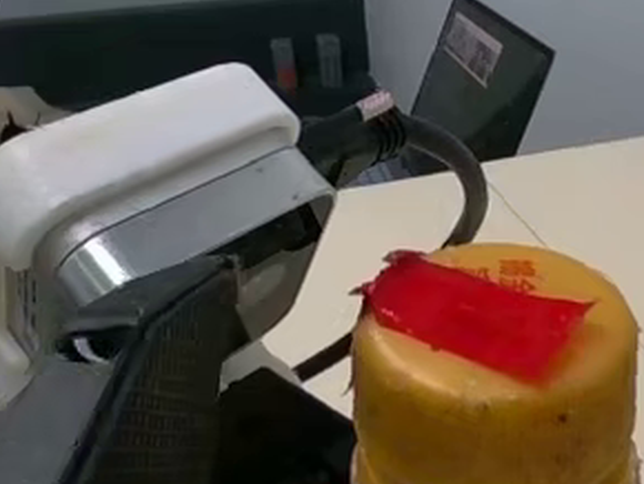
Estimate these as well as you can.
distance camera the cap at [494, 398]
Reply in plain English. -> The cap at [494, 398] appears at a camera distance of 82 millimetres.
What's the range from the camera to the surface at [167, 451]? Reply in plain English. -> The distance from the camera to the surface at [167, 451] comes out to 83 millimetres.
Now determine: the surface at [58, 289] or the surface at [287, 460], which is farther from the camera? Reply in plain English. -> Looking at the surface at [58, 289] and the surface at [287, 460], the one further back is the surface at [287, 460].
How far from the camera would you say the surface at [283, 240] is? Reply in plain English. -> The distance between the lens and the surface at [283, 240] is 126 millimetres.
